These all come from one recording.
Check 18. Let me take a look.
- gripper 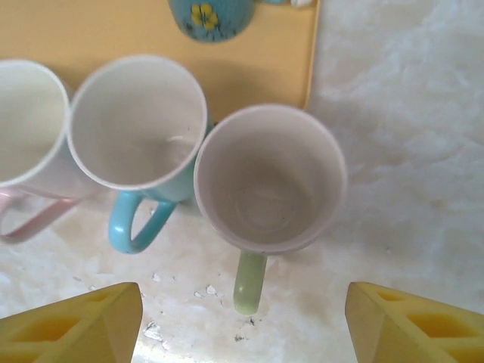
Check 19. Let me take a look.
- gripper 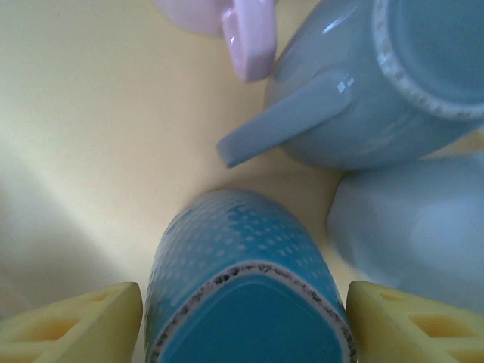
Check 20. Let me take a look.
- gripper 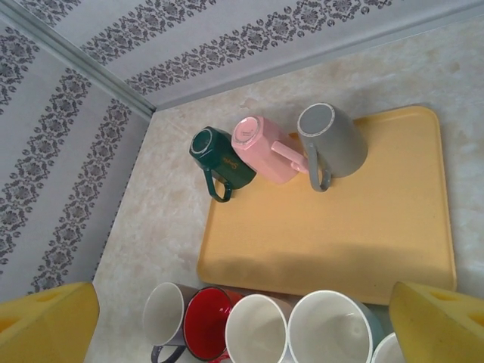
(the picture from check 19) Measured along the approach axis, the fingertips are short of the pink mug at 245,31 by 64 millimeters.
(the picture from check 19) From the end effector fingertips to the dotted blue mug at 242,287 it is 22 millimeters.
